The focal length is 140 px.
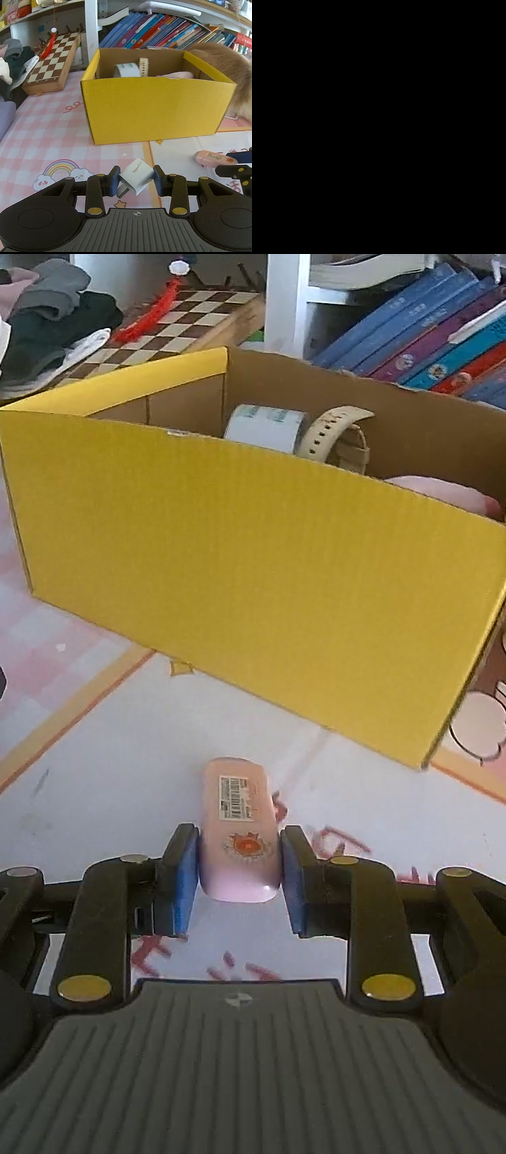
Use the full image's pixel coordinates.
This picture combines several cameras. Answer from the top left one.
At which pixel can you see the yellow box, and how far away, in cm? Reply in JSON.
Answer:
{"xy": [153, 104], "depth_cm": 19.7}

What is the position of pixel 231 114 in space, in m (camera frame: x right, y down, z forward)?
(0.280, -0.035, 0.311)

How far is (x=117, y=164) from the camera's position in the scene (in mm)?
215

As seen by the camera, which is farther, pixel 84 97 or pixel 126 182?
pixel 84 97

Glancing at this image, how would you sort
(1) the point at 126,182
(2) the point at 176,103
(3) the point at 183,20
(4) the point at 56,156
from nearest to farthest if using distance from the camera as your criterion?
(1) the point at 126,182 < (2) the point at 176,103 < (4) the point at 56,156 < (3) the point at 183,20

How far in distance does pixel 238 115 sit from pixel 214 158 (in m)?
0.226

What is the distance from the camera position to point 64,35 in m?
0.466

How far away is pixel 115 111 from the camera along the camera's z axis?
19.8cm

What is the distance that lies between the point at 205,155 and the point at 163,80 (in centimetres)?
12.8

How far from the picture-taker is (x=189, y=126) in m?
0.232

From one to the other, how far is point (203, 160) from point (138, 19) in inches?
22.03

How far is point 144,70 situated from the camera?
31.4 cm

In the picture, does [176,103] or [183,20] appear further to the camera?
[183,20]

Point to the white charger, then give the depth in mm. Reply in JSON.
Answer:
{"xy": [136, 177], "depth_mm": 125}

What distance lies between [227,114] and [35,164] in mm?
450

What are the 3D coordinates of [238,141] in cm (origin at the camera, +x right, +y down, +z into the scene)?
(24.0, 3.0, 24.2)

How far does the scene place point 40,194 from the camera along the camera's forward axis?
67 mm

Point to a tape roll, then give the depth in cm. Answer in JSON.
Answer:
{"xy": [126, 70], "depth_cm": 30.0}

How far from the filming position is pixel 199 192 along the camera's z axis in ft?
0.262

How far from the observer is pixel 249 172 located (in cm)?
10.4
